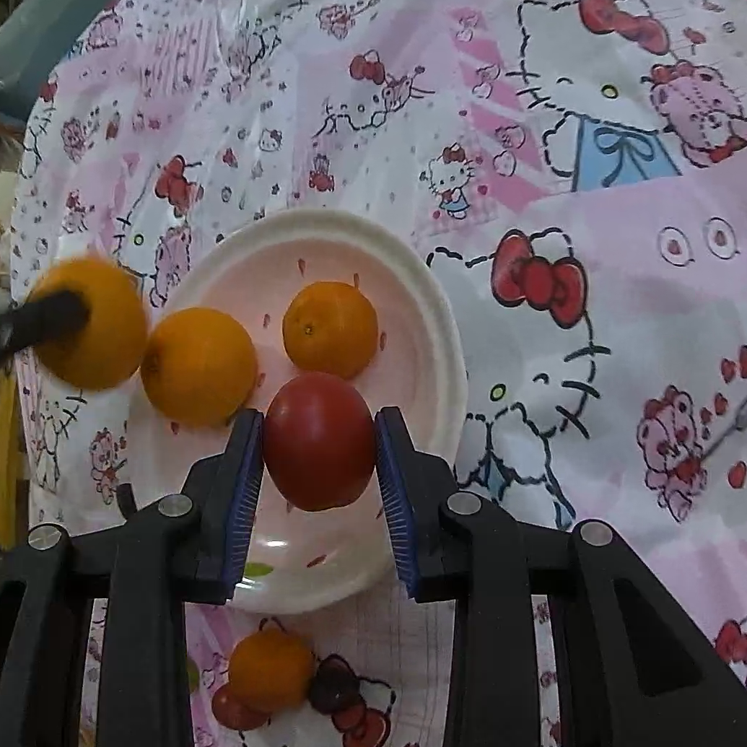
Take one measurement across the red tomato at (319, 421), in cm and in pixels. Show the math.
Physical span ≈ 3.9 cm
Edges: (319, 371), (319, 512)
Span in the image = 512 − 371 = 141 px
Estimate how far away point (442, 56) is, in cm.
22.6
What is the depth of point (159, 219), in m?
0.32
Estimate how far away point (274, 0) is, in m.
0.32
